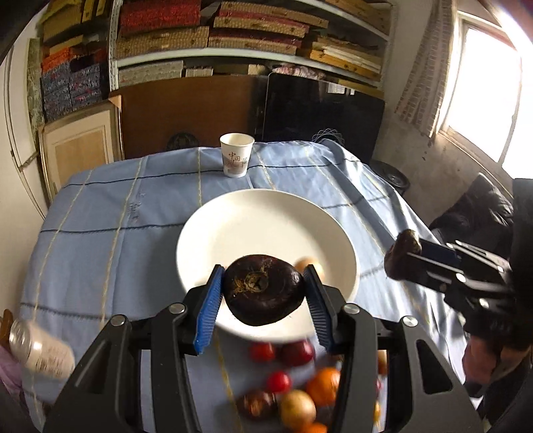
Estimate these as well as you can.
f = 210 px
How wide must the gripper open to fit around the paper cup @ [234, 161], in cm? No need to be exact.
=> 6
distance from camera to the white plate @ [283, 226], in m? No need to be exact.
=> 0.35
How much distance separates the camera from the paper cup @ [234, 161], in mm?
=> 420
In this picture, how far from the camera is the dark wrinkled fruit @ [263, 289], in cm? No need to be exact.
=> 11
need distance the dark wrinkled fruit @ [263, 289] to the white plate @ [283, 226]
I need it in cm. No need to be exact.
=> 25
